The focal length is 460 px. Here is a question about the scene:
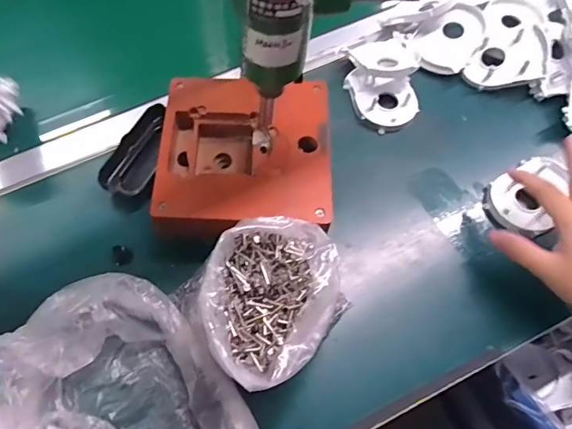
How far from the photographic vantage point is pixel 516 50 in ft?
1.72

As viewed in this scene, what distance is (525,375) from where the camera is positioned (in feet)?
2.14

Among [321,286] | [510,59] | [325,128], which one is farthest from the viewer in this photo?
[510,59]

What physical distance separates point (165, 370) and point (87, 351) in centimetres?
6.8

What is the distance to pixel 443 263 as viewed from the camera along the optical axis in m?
0.44

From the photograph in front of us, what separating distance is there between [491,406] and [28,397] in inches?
19.17

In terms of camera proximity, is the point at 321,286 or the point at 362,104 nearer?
the point at 321,286

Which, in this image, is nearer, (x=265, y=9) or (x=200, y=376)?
(x=265, y=9)

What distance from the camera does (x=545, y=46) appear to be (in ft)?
1.70

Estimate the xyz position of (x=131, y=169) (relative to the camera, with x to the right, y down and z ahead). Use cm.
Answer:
(-16.3, -4.8, 45.9)

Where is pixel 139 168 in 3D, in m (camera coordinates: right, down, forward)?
(-0.156, -0.049, 0.465)

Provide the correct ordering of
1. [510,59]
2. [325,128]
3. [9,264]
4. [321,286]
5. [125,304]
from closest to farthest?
[321,286], [125,304], [325,128], [9,264], [510,59]

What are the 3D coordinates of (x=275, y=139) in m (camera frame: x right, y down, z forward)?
(-0.012, -0.068, 0.415)

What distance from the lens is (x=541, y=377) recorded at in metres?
0.64

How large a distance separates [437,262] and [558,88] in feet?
0.80

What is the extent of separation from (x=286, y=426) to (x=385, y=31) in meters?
0.45

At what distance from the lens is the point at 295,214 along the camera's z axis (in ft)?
1.26

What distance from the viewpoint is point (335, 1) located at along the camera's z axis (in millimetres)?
280

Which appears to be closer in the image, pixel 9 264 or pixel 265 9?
pixel 265 9

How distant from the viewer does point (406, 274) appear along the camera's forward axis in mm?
438

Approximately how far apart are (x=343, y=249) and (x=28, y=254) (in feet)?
1.16

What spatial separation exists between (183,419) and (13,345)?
0.480ft

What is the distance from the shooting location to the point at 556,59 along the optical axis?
52.8 cm
